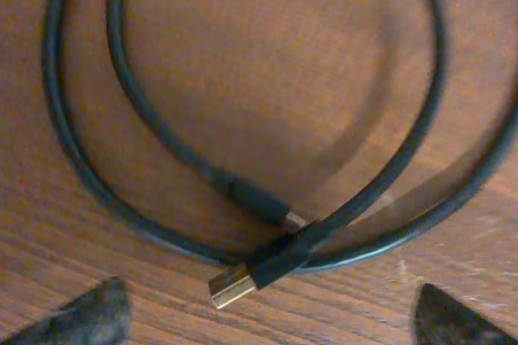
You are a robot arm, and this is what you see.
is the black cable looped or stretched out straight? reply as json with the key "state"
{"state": "looped"}
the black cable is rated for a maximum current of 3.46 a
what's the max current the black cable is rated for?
3.46 a
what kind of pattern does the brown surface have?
it has thin streaky lines like wood grain.
Does the gold-tipped plug at (230, 287) sit on the left-hand side of the gripper in this picture? Answer yes or no.
yes
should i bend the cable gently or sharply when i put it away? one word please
gently
